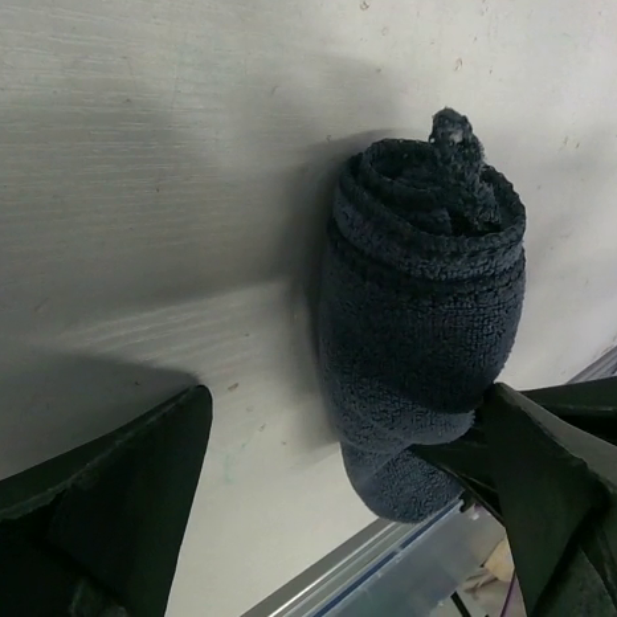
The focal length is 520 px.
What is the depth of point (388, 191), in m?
0.12
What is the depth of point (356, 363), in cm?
13.8
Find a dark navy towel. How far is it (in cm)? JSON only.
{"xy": [423, 280], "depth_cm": 12.0}
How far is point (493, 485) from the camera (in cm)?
17.8
